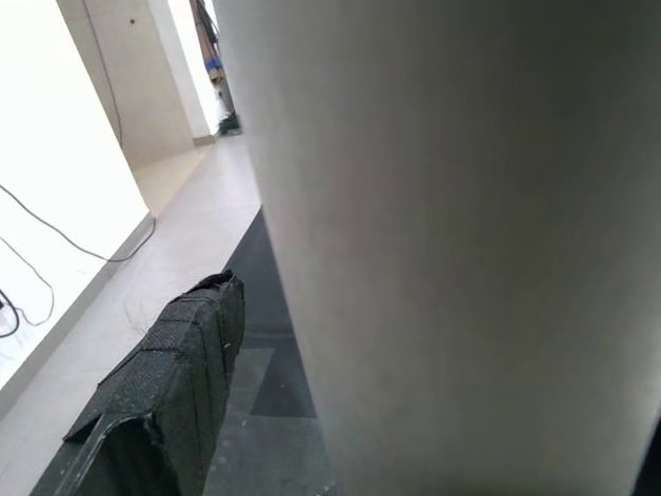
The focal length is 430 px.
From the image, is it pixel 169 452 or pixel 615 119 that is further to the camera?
pixel 169 452

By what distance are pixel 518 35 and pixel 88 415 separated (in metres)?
0.071

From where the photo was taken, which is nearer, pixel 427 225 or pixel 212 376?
pixel 427 225

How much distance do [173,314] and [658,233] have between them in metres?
0.077

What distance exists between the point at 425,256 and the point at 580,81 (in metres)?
0.021

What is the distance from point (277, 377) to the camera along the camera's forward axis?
0.233 meters

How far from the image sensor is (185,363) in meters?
0.071

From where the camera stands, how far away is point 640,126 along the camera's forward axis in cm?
3.9

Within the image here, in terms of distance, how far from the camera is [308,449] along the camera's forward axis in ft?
0.641

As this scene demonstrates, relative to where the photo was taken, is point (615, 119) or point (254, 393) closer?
point (615, 119)

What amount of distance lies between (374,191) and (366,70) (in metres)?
0.012

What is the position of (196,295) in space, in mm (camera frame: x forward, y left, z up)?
(90, 28, -10)

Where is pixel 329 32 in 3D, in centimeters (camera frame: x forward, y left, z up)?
(3.9, 0.0, 2.0)

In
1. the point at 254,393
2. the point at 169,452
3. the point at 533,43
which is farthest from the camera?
the point at 254,393

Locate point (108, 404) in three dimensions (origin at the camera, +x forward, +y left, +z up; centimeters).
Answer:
(6.3, 3.3, -2.3)

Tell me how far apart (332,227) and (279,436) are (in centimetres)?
18.2

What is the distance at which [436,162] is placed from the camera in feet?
0.133

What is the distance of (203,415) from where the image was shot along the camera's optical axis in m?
0.075

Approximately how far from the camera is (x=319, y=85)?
0.134 ft

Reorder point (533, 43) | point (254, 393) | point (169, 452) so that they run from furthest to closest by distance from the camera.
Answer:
point (254, 393), point (169, 452), point (533, 43)

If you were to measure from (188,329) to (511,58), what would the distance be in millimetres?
66

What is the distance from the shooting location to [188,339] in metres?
0.075

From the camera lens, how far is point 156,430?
0.202 feet
